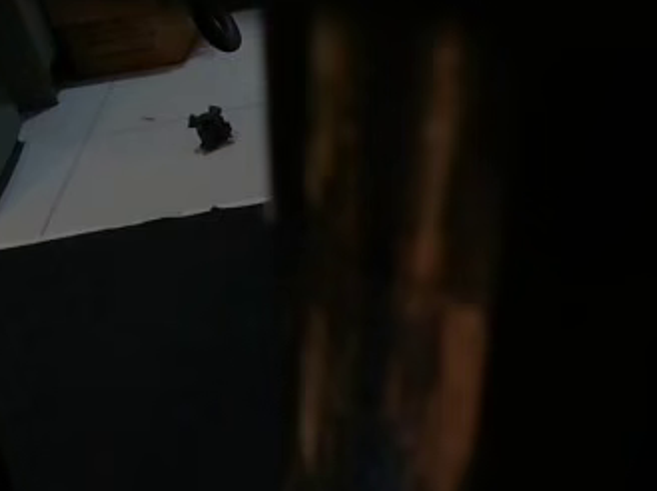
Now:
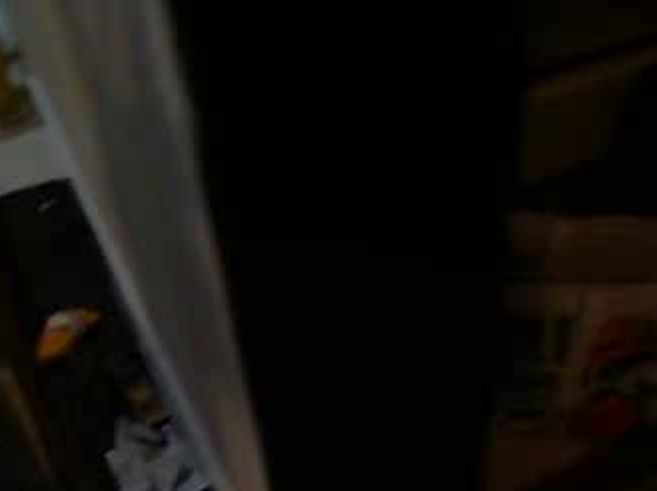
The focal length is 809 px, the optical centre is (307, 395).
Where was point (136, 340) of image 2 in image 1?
hidden
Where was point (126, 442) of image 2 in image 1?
hidden
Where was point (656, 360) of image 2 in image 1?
out of view
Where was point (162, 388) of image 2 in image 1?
hidden
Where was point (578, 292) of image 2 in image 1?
out of view
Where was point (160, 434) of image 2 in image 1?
hidden
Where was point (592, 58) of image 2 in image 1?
out of view
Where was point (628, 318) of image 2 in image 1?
out of view
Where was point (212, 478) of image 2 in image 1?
out of view
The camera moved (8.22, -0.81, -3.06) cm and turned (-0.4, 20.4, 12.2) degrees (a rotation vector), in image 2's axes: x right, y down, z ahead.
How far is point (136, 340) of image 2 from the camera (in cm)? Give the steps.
Same point in image 1: hidden, so can't triangulate
Depth ≈ 121.8 cm
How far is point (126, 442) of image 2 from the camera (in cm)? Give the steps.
Same point in image 1: hidden, so can't triangulate
Depth ≈ 106.0 cm
